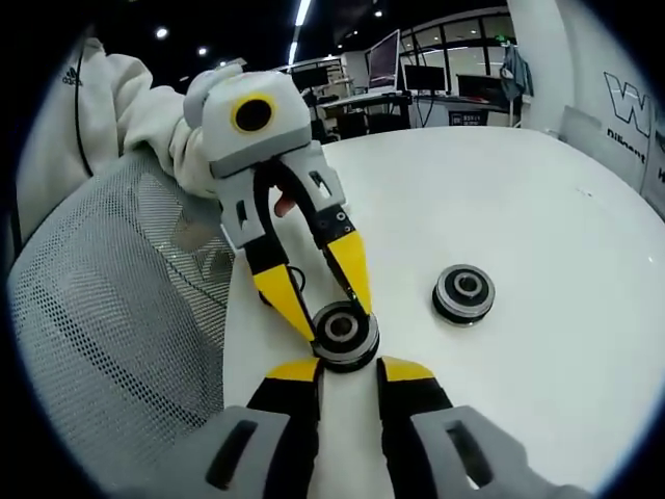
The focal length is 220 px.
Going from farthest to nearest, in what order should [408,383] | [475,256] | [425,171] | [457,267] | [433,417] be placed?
[425,171]
[475,256]
[457,267]
[408,383]
[433,417]

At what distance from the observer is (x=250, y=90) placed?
3.77 inches

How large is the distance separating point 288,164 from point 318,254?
91 mm

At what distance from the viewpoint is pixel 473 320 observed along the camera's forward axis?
0.387ft

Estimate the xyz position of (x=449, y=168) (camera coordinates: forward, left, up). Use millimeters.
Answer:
(303, -171, 138)

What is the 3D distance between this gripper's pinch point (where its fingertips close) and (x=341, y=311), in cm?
2.9

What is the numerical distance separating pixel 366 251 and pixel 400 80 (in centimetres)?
69.4

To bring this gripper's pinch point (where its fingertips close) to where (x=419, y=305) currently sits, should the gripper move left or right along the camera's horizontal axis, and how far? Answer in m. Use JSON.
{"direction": "right", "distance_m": 0.050}

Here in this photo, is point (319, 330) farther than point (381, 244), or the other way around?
point (381, 244)

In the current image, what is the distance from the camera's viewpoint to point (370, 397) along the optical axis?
105mm

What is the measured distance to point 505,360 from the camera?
98 mm

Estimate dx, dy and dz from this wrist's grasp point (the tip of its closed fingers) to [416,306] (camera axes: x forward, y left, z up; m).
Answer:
(0.020, -0.047, 0.026)

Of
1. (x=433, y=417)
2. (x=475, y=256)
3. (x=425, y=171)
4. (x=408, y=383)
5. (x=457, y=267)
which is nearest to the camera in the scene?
(x=433, y=417)

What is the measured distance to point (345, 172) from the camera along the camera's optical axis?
0.351 m

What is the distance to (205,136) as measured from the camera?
0.105 meters

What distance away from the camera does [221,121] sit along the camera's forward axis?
3.98 inches

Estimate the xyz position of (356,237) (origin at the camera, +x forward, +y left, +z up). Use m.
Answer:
(0.127, -0.008, 0.010)

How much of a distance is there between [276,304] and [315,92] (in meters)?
4.059

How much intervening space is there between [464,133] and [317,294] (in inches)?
23.96

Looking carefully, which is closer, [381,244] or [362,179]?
[381,244]

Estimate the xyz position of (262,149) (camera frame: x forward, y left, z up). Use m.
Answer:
(0.134, 0.056, 0.074)

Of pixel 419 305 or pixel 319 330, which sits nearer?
pixel 319 330

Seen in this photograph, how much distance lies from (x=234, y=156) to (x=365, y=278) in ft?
0.390

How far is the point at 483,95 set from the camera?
5.286 feet

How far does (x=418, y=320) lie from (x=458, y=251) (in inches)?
3.13

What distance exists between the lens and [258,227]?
13.1 cm

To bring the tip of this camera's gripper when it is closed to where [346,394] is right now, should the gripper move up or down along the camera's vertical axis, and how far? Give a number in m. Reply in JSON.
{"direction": "down", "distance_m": 0.019}
